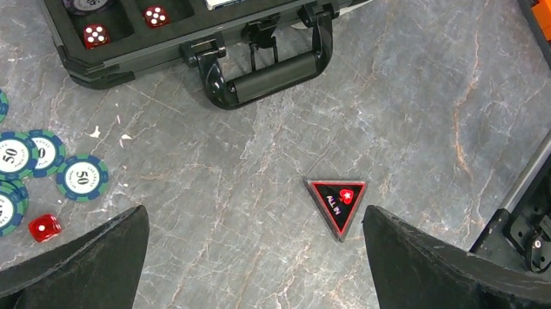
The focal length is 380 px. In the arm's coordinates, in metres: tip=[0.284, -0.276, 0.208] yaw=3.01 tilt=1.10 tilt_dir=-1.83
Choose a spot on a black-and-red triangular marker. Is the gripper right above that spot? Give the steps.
Black-and-red triangular marker: pixel (337, 194)
Going straight down, the gripper lands at: (204, 232)
Error right in the image ≈ 0.128 m
Error up in the image ≈ 0.035 m
Image right, in the arm's axes = (cos(yaw), sin(yaw)) = (cos(3.01), sin(3.01)) = (-0.991, 0.131)
Image up, in the arm's axes = (-sin(yaw), cos(yaw)) = (-0.131, -0.991)
Move = error right × image right + error up × image up = 0.128 × (-0.991, 0.131) + 0.035 × (-0.131, -0.991) = (-0.131, -0.018) m
Target = tip + move = (0.284, -0.276) + (-0.131, -0.018) = (0.153, -0.294) m
Length of the move = √((-0.131)² + (-0.018)²) = 0.132 m
Lined up (within 0.02 m)? 0.132 ≥ 0.02, so no
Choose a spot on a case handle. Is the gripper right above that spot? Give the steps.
Case handle: pixel (232, 93)
Going straight down, the gripper lands at: (204, 232)
Error right in the image ≈ 0.020 m
Error up in the image ≈ 0.123 m
Image right, in the arm's axes = (cos(yaw), sin(yaw)) = (cos(3.01), sin(3.01)) = (-0.991, 0.131)
Image up, in the arm's axes = (-sin(yaw), cos(yaw)) = (-0.131, -0.991)
Move = error right × image right + error up × image up = 0.020 × (-0.991, 0.131) + 0.123 × (-0.131, -0.991) = (-0.036, -0.119) m
Target = tip + move = (0.284, -0.276) + (-0.036, -0.119) = (0.248, -0.395) m
Length of the move = √((-0.036)² + (-0.119)²) = 0.124 m
Lined up (within 0.02 m)? 0.124 ≥ 0.02, so no
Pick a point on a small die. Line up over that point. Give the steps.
Small die: pixel (94, 31)
Going straight down, the gripper lands at: (204, 232)
Error right in the image ≈ -0.094 m
Error up in the image ≈ 0.151 m
Image right, in the arm's axes = (cos(yaw), sin(yaw)) = (cos(3.01), sin(3.01)) = (-0.991, 0.131)
Image up, in the arm's axes = (-sin(yaw), cos(yaw)) = (-0.131, -0.991)
Move = error right × image right + error up × image up = -0.094 × (-0.991, 0.131) + 0.151 × (-0.131, -0.991) = (0.073, -0.162) m
Target = tip + move = (0.284, -0.276) + (0.073, -0.162) = (0.357, -0.438) m
Length of the move = √(0.073² + (-0.162)²) = 0.178 m
Already lined up (within 0.02 m)? 0.178 ≥ 0.02, so no
